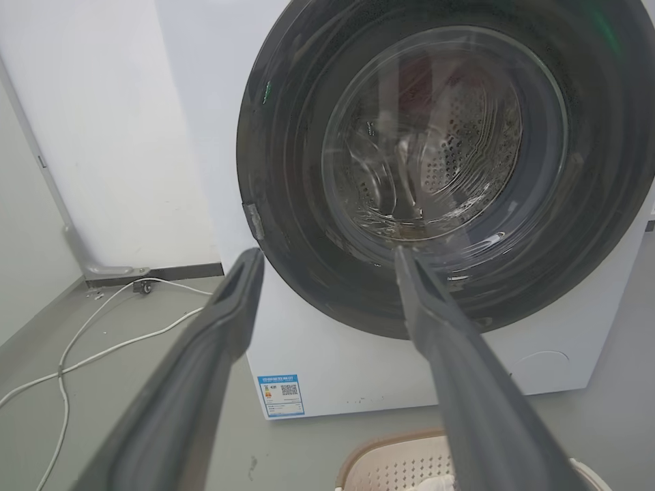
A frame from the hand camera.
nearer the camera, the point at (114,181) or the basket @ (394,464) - The basket @ (394,464)
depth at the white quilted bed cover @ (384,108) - Not visible
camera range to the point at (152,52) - 87cm
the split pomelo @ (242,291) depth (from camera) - Split pomelo not visible
